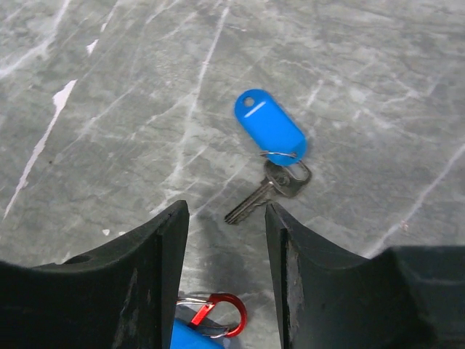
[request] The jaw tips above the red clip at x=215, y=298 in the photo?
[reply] yes
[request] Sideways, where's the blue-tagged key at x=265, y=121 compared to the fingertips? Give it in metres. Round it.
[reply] 0.02 metres right
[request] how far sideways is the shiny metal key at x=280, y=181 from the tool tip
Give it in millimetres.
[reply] 26 millimetres right
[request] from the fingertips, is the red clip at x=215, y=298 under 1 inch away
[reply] no
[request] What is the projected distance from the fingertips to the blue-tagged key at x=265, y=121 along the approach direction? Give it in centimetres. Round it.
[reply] 3 centimetres
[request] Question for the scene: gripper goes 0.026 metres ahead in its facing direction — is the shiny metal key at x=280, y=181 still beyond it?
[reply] no
